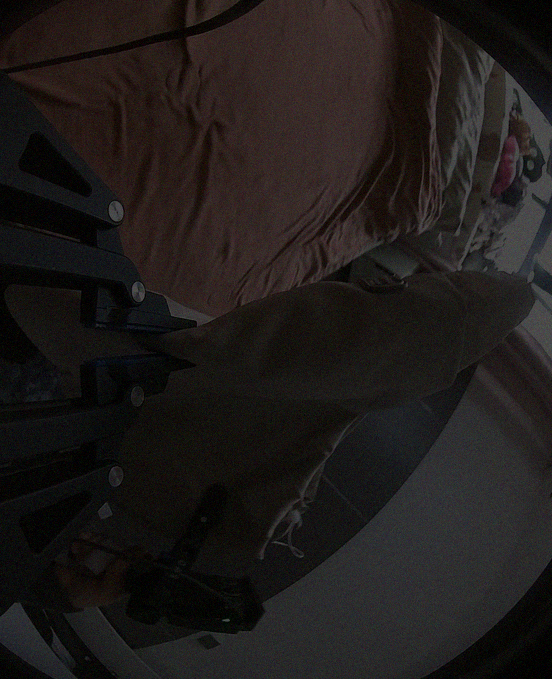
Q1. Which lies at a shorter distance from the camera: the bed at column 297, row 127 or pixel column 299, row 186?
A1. the bed at column 297, row 127

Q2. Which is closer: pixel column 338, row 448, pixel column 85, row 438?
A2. pixel column 85, row 438

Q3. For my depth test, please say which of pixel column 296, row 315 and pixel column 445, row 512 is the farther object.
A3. pixel column 445, row 512

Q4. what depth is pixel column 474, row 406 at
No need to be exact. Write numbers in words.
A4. one hundred nineteen centimetres

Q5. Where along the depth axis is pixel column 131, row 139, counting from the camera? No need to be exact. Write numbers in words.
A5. twenty-one centimetres

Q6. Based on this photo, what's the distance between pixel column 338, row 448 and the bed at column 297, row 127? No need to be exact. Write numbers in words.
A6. one hundred twenty-six centimetres

